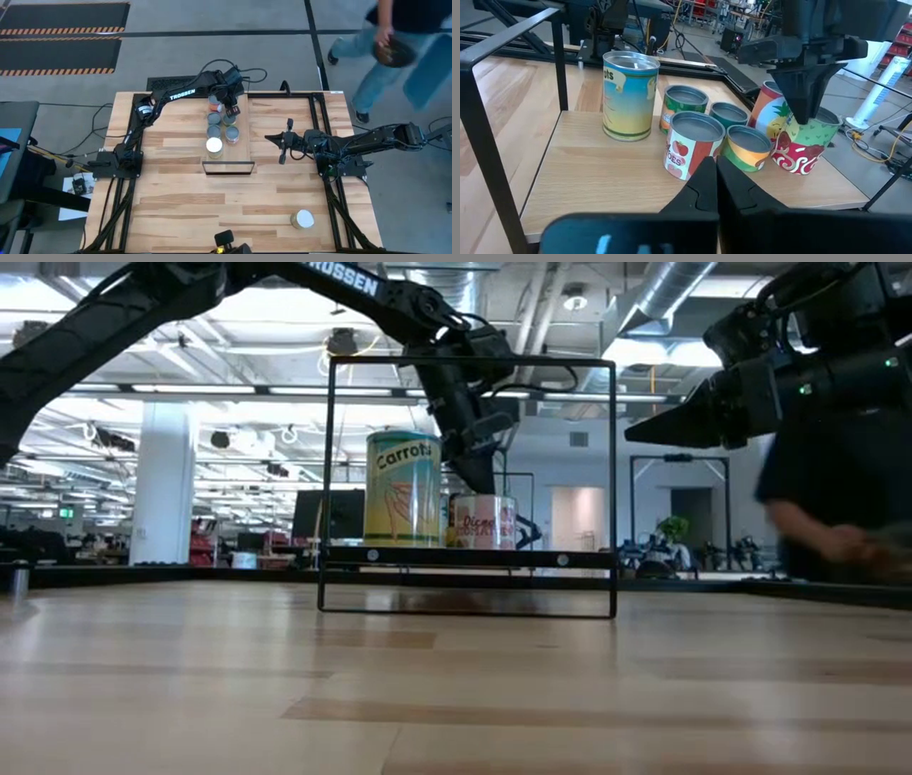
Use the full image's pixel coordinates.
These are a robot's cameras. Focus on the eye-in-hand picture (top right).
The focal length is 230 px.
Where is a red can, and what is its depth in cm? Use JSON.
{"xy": [813, 128], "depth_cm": 28.5}
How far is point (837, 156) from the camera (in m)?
2.03
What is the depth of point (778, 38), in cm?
21.2
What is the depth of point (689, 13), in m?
4.15
